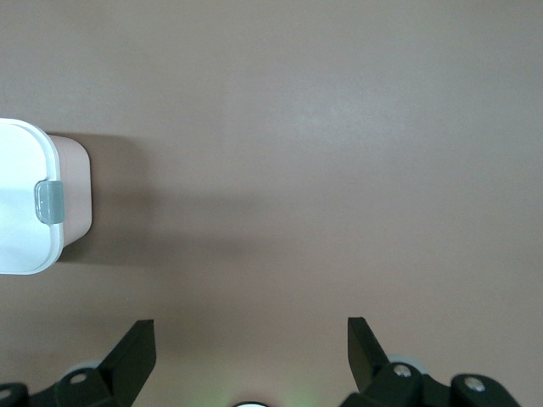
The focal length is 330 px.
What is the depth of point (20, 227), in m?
0.489
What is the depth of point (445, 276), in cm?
64.8
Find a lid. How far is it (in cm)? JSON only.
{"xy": [30, 186], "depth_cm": 47.8}
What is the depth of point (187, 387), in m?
0.704
